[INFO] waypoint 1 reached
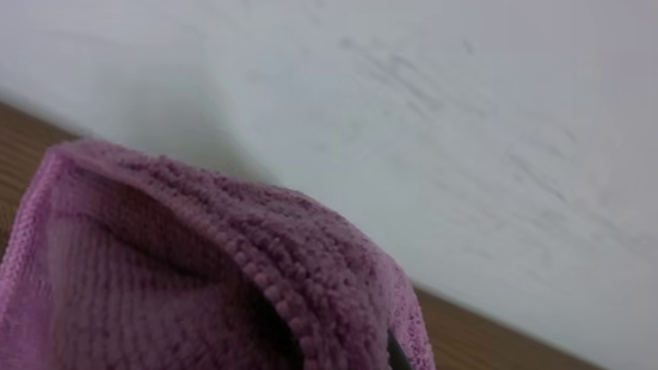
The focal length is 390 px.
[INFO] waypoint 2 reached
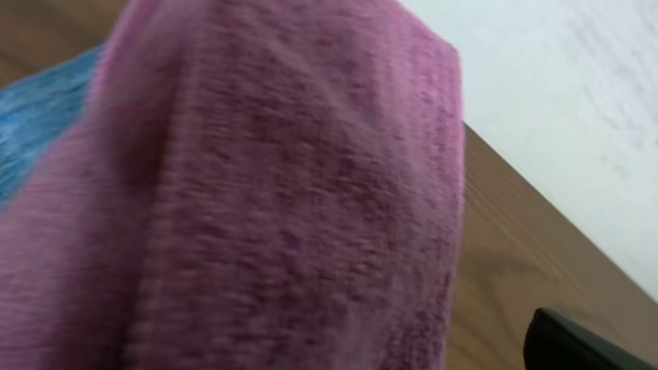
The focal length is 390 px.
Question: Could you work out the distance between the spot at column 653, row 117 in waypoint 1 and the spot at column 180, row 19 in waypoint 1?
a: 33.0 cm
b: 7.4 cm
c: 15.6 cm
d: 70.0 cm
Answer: a

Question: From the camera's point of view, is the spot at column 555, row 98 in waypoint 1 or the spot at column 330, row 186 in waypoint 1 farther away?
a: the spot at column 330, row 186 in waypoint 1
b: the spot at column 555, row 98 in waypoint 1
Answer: a

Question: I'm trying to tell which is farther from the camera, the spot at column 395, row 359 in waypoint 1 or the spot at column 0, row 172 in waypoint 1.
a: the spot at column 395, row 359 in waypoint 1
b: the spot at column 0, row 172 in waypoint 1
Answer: b

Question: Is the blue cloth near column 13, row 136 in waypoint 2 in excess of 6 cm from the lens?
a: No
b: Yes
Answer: b

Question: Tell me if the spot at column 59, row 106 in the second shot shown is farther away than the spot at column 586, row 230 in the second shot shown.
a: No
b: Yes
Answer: a

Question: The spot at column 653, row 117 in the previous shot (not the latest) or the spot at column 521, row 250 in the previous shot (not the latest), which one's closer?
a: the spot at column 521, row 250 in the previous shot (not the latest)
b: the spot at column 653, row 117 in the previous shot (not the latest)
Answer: b

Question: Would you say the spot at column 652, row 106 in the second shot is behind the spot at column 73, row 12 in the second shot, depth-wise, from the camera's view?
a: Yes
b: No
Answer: a

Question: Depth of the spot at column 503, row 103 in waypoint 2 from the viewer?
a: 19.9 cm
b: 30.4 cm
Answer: b

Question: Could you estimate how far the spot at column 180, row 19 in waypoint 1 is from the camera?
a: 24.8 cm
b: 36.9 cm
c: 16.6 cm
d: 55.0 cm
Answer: a

